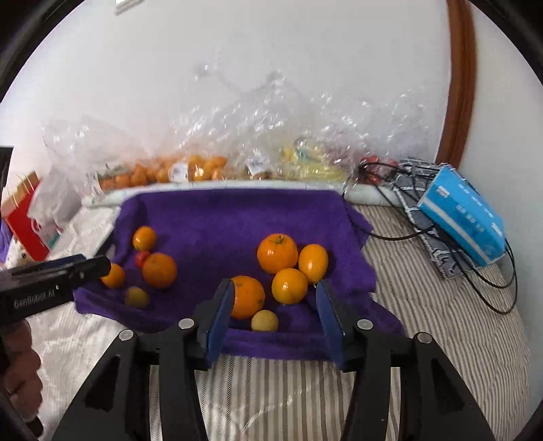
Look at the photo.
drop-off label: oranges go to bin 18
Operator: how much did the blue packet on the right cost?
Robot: can't tell from the photo
Operator: Depth estimate for the pale yellow fruit at <264, 320>, please. Use inches. Round it.
Robot: Maybe 6 inches.
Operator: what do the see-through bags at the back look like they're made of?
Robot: clear plastic
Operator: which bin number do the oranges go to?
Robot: The oranges go to bin 18.
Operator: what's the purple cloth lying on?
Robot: a table with a striped cover
